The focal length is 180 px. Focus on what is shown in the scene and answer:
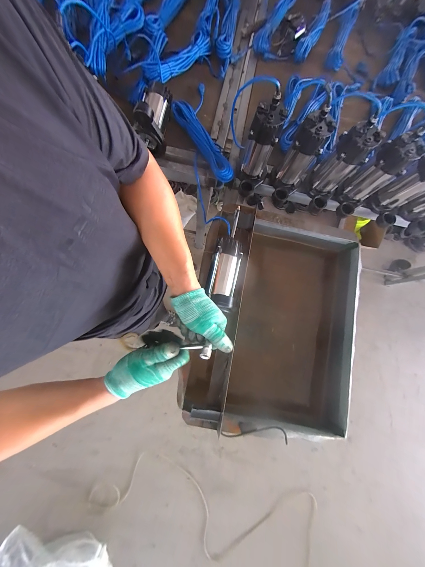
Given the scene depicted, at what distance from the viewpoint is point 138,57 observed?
694mm

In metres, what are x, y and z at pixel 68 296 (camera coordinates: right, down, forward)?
(-0.180, 0.016, 0.230)

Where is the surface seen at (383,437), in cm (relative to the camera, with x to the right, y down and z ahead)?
(120.4, 107.9, 128.9)

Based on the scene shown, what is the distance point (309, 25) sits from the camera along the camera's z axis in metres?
0.775

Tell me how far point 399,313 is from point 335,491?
1.322 meters

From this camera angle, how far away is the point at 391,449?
49.72 inches

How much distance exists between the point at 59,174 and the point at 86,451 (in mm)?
1710

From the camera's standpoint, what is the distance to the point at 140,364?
302mm

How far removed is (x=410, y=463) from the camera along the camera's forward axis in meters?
1.236

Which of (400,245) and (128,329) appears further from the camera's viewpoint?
(400,245)

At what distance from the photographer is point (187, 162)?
702mm

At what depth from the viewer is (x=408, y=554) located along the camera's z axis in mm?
1113

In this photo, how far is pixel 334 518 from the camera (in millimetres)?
1224

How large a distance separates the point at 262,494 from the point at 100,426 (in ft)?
3.692

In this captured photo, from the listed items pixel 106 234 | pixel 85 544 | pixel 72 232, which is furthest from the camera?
pixel 85 544

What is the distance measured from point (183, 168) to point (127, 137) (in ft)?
1.555

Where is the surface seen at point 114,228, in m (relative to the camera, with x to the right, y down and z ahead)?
(-0.138, -0.078, 0.258)

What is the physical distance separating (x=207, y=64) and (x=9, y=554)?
8.713ft

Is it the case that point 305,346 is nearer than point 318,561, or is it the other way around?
point 305,346

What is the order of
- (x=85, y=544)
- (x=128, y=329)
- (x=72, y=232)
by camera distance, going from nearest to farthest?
(x=72, y=232)
(x=128, y=329)
(x=85, y=544)

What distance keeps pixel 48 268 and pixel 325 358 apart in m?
0.861

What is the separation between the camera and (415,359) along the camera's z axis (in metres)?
1.413

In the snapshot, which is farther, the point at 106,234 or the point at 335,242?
the point at 335,242
